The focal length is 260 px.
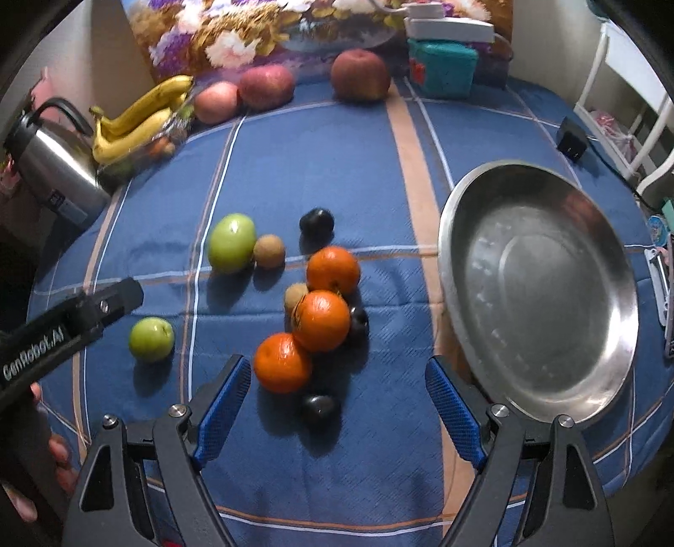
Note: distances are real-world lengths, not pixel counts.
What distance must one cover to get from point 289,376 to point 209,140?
32.4 cm

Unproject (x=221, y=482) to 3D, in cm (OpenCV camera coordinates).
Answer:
(-9.1, 15.4, 14.7)

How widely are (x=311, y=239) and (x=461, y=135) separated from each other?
212 mm

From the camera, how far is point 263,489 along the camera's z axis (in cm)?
14.4

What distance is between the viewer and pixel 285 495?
141mm

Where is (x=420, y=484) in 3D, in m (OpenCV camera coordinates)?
(0.058, 0.135, 0.134)

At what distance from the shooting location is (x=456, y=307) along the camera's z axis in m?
0.143

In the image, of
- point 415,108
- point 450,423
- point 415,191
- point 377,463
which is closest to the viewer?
point 450,423

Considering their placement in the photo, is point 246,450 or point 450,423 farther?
point 246,450

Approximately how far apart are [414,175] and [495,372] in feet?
0.595

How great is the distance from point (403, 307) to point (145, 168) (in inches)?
16.46

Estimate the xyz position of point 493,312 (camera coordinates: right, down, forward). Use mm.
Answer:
(119, 17, 169)

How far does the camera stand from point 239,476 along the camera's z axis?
0.489 ft

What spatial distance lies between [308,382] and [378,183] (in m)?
0.177

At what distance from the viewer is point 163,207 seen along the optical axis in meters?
0.252

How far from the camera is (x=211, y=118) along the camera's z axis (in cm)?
27.7

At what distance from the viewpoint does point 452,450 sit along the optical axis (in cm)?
14.0

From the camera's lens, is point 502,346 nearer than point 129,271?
Yes

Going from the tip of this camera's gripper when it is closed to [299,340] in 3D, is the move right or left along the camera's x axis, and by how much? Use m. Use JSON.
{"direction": "left", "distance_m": 0.022}

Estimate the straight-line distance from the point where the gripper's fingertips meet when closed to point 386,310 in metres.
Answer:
0.065

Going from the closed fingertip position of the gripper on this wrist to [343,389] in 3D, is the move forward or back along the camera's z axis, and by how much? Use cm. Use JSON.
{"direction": "forward", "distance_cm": 3.7}

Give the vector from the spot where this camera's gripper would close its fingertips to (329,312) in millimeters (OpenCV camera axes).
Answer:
(-4, -24, 13)

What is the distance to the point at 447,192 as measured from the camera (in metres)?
0.207

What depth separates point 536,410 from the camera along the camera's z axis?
0.123 meters

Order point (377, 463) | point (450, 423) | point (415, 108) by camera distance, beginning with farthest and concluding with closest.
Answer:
1. point (415, 108)
2. point (377, 463)
3. point (450, 423)

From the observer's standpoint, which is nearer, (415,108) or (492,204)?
(492,204)

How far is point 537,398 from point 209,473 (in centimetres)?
26.3
